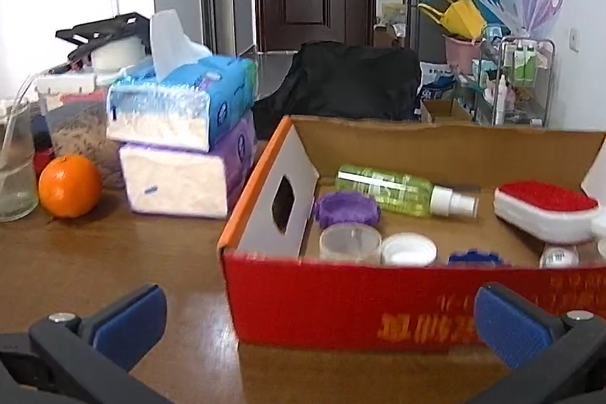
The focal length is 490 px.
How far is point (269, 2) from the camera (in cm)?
458.5
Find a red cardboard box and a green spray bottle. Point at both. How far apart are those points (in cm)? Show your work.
Red cardboard box: at (429, 306), depth ~ 25.7 cm
Green spray bottle: at (401, 189), depth ~ 41.8 cm
Difference across the image ~ 5.9 cm
Depth difference = 41.8 - 25.7 = 16.1 cm
Straight-line distance = sqrt(difference across the image**2 + depth difference**2) = sqrt(5.9**2 + 16.1**2) = 17.1 cm
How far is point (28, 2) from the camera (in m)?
2.518
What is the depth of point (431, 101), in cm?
238.4
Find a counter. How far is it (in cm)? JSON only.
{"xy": [19, 254], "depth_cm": 36.5}
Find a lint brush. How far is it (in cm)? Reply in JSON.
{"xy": [552, 212], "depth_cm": 32.3}
